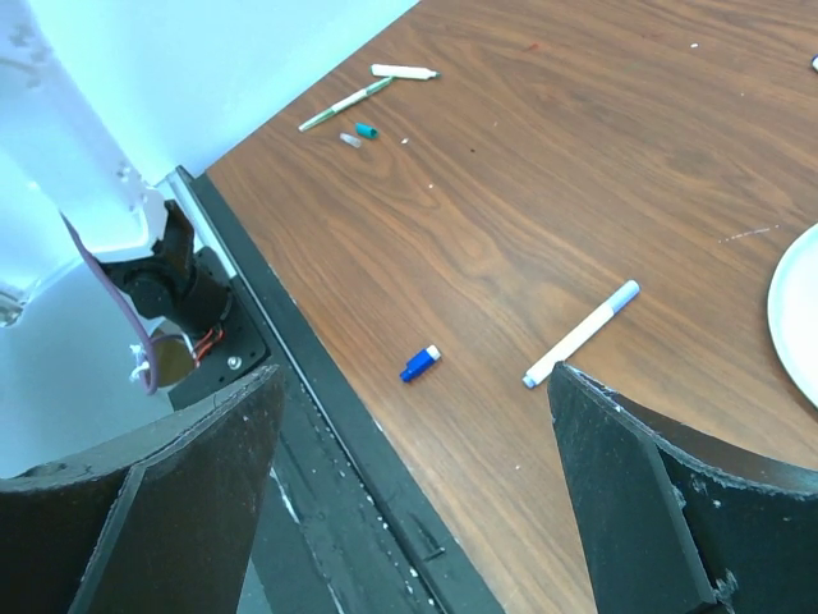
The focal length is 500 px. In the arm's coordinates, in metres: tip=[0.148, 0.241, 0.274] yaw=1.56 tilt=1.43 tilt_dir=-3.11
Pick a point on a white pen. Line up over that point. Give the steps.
White pen: at (571, 342)
Spot straight below the gripper: (541, 517)
Error right in the picture ≈ 0.042 m
Error up in the picture ≈ 0.130 m
Picture right, in the arm's axes = (cos(yaw), sin(yaw)) = (cos(1.56), sin(1.56)) = (0.011, 1.000)
Picture up, in the arm's axes = (-sin(yaw), cos(yaw)) = (-1.000, 0.011)
Move = error right × picture right + error up × picture up = 0.042 × (0.011, 1.000) + 0.130 × (-1.000, 0.011) = (-0.130, 0.043) m
Target = tip + move = (0.148, 0.241) + (-0.130, 0.043) = (0.018, 0.284) m
Length of the move = √((-0.130)² + 0.043²) = 0.137 m
Lined up to begin with (within 0.02 m)? 0.137 ≥ 0.02, so no
